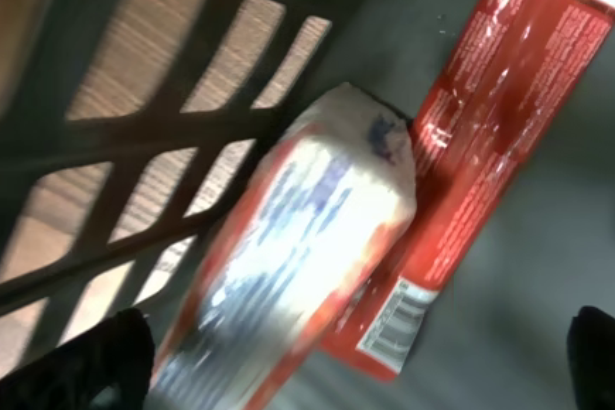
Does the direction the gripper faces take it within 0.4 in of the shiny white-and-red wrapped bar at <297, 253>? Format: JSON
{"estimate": false}
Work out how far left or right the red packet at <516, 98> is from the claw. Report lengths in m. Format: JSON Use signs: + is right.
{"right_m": 0.038}
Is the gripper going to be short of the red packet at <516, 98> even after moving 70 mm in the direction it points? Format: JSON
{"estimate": false}
